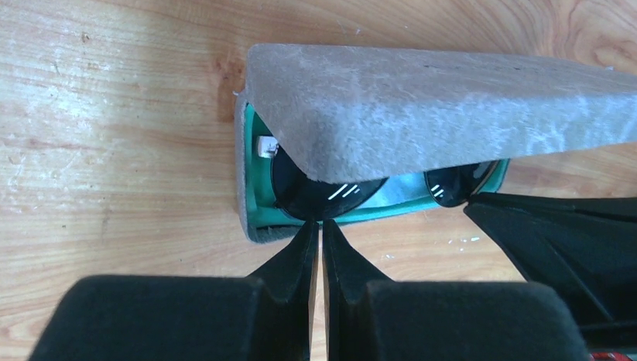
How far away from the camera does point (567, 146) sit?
0.317 feet

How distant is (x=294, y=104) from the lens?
0.231 feet

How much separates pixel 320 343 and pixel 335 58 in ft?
0.262

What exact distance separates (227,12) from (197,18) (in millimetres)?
11

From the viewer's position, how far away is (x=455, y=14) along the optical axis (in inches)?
6.36

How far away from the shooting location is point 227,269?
0.545ft

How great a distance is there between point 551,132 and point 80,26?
0.145m

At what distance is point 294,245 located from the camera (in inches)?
4.25

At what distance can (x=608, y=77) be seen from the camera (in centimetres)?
12.9

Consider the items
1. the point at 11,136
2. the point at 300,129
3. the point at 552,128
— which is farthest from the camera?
the point at 11,136

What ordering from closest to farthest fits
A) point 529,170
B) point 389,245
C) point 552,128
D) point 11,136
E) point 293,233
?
1. point 552,128
2. point 11,136
3. point 293,233
4. point 389,245
5. point 529,170

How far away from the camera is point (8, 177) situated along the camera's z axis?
114mm

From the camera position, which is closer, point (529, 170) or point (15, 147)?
point (15, 147)

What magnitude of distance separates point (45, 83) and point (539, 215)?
207 millimetres

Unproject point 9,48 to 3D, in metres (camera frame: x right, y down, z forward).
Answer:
(-0.093, -0.040, 0.101)

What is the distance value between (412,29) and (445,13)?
0.020m

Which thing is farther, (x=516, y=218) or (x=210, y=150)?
(x=516, y=218)

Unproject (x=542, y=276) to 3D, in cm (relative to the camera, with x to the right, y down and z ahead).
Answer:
(11.2, 4.8, 16.5)

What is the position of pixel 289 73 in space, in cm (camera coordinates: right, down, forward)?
(-0.7, -2.6, 8.1)

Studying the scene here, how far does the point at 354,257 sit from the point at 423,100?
0.049 metres

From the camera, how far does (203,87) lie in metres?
0.128

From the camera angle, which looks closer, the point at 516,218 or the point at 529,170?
the point at 516,218

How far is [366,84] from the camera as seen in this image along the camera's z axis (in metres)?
0.077
